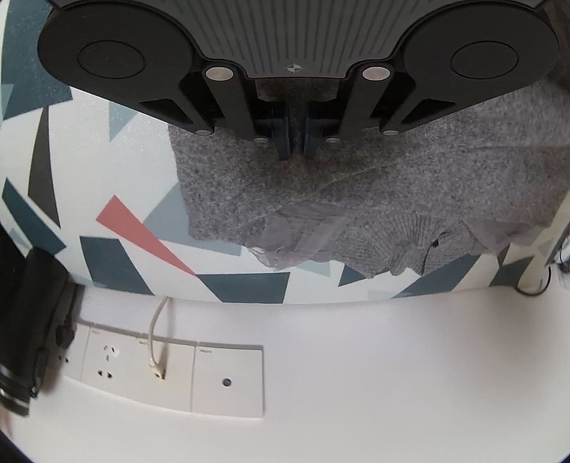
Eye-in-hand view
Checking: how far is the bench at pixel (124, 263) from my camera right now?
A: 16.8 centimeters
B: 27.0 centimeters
B: 27.0 centimeters
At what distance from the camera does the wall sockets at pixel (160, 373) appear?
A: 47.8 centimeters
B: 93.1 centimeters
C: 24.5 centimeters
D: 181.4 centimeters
C: 24.5 centimeters
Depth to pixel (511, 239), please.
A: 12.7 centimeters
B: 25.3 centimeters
B: 25.3 centimeters
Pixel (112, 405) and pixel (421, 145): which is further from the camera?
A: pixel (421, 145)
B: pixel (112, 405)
B: pixel (112, 405)
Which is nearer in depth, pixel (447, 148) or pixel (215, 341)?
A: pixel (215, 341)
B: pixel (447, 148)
B: pixel (447, 148)
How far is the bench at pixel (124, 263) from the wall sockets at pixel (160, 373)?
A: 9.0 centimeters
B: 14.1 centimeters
B: 14.1 centimeters
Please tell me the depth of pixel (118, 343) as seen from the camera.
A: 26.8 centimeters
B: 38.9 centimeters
A: 26.8 centimeters
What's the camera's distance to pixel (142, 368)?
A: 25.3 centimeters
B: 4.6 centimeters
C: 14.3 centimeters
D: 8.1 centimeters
A: 25.3 centimeters
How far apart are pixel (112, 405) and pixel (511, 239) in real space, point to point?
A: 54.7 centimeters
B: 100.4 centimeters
A: 54.7 centimeters
